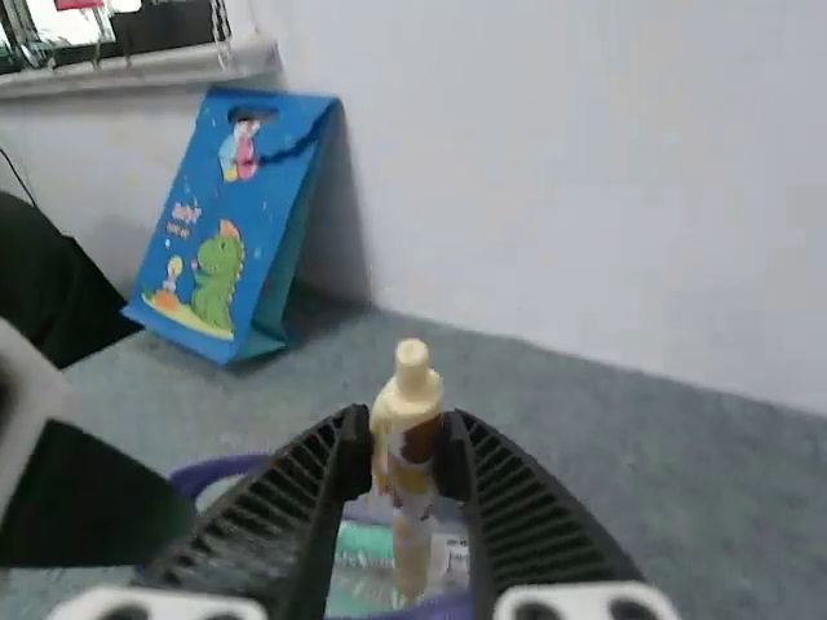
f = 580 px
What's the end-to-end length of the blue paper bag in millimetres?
265 mm
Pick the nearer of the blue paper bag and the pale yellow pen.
the pale yellow pen
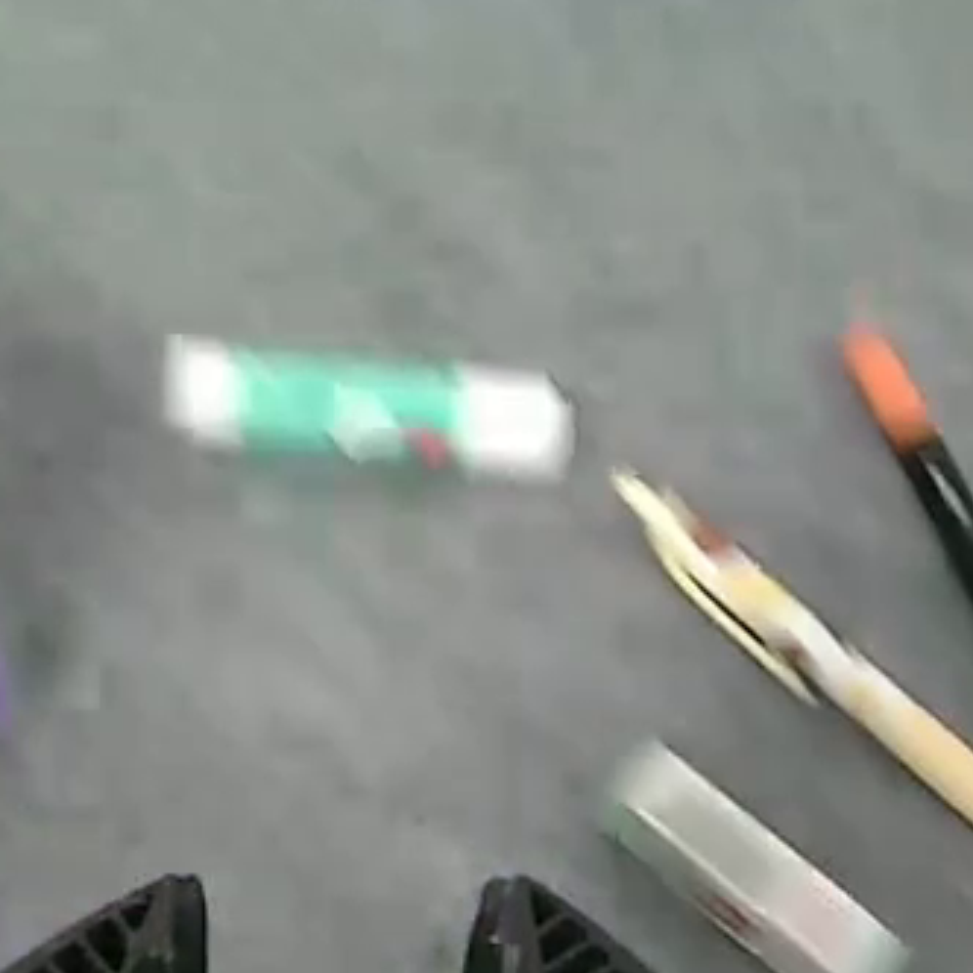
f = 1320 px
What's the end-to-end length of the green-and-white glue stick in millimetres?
90 mm
